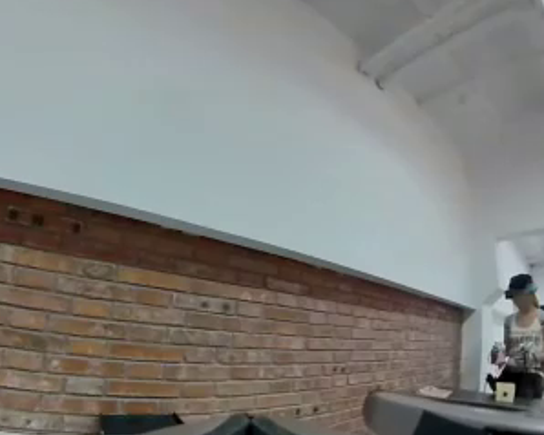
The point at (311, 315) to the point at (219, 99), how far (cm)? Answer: 96.4
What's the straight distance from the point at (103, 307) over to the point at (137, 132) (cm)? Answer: 54.4
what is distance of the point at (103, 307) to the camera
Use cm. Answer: 70.5
